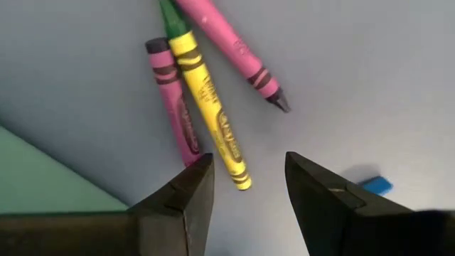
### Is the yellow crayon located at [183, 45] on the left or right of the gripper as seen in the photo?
Left

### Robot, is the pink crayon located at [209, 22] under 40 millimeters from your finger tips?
No

